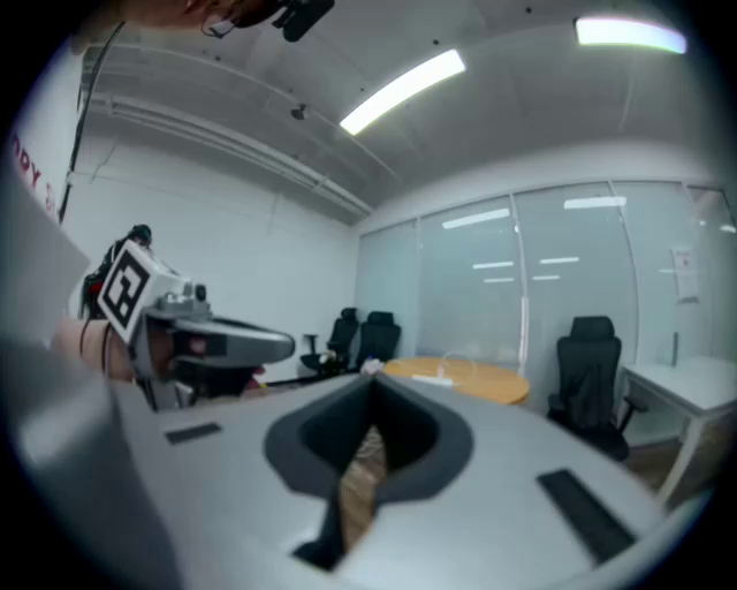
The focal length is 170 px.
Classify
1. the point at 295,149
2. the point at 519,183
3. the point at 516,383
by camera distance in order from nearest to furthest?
the point at 516,383 < the point at 519,183 < the point at 295,149

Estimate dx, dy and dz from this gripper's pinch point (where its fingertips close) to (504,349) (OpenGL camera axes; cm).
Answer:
(116.2, -46.6, -115.2)

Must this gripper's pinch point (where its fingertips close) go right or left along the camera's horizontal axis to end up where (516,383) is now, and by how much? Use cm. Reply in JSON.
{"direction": "right", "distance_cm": 90.2}

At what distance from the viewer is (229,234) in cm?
165.7

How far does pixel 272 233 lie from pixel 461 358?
2650 millimetres

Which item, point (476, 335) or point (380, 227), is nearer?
point (476, 335)

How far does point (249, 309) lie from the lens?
5.871 ft

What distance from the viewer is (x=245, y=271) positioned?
1.785 meters

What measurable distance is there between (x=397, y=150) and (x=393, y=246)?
67.38 inches

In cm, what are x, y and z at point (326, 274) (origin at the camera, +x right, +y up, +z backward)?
(-69.9, 23.6, -255.7)

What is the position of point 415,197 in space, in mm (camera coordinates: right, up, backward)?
(579, 1272, -2176)

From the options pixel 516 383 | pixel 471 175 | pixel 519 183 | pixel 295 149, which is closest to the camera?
pixel 516 383

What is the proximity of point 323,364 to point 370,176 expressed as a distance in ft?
9.987

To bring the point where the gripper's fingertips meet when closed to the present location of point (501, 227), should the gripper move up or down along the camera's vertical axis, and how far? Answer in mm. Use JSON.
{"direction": "up", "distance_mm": 665}

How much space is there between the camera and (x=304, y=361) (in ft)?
6.532

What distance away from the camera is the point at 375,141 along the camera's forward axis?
2246 millimetres

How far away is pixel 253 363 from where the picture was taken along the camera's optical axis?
12.2 cm

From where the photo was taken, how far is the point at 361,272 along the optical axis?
8.764 feet

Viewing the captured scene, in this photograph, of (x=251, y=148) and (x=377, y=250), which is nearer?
(x=251, y=148)

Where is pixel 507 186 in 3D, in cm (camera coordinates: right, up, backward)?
(139.9, 108.7, -137.3)

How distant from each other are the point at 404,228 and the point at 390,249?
1.101 ft

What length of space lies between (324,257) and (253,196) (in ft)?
4.277

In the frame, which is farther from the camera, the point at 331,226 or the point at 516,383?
the point at 331,226

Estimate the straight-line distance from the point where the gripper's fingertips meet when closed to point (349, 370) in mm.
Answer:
2043

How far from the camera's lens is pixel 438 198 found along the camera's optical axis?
1.933 metres

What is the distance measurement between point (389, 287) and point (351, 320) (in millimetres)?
719

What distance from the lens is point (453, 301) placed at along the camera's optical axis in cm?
166.3
